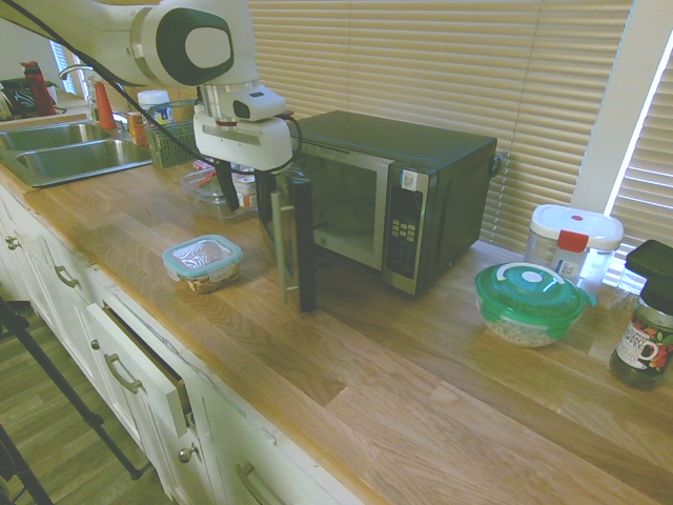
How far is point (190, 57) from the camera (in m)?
0.49
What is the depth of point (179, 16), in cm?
47.0
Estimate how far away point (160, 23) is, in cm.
46.4
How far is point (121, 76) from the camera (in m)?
0.54
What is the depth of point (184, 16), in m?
0.47
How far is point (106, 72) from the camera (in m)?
0.54
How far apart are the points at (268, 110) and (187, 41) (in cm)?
13.3
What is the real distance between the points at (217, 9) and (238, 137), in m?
0.17
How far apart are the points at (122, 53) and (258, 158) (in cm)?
21.0
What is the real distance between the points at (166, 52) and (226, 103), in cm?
11.6
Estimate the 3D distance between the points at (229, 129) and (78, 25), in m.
0.22
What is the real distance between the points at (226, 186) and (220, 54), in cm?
24.2
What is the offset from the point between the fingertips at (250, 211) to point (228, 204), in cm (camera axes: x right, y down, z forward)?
-4.2, -1.4, 1.2
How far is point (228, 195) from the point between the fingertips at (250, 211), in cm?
4.9
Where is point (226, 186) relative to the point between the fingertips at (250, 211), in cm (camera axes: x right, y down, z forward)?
-4.0, -4.3, -0.7
